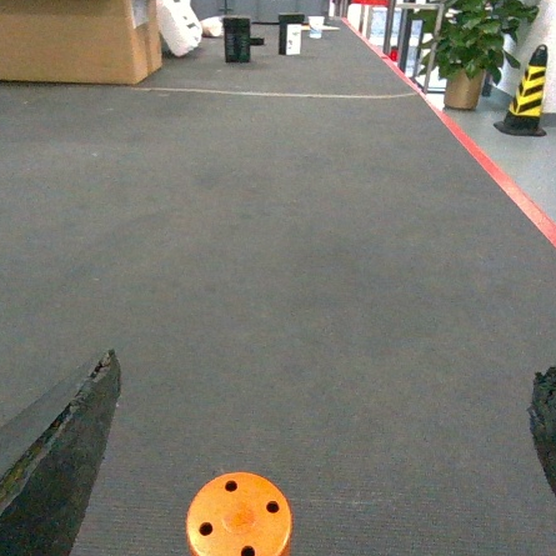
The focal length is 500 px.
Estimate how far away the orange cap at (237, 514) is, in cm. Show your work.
True size ≈ 4.6 cm
Endpoints: (186, 514), (291, 514)
Size in pixels = 291 − 186 = 105 px
Distance from the camera = focal length × true size ÷ size in pixels = 500 × 4.6 ÷ 105 = 21.9 cm
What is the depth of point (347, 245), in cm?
60.0
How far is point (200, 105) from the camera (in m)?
1.167
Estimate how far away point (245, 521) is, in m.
0.216
